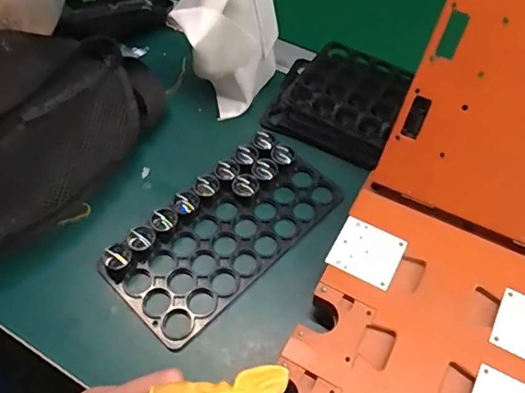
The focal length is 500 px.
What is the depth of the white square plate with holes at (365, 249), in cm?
36.9
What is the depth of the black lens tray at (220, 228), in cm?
41.0
